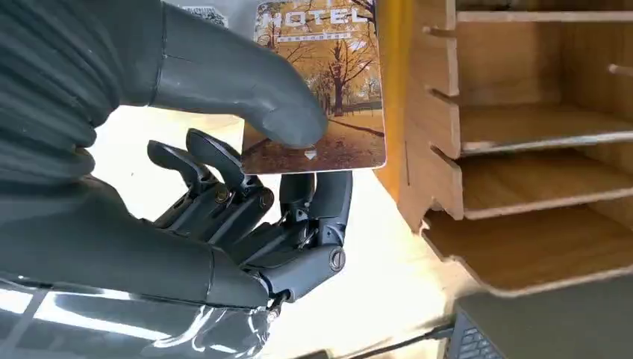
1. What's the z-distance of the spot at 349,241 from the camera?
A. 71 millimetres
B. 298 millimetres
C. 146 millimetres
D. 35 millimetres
B. 298 millimetres
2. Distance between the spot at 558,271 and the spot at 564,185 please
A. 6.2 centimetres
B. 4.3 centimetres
B. 4.3 centimetres
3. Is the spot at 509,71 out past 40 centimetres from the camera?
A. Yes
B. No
B. No
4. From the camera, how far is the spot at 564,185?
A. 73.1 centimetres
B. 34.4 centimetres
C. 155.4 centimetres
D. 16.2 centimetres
D. 16.2 centimetres
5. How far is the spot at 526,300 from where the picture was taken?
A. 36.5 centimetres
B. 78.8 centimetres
A. 36.5 centimetres
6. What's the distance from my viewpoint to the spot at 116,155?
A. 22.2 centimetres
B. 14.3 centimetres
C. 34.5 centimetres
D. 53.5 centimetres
A. 22.2 centimetres
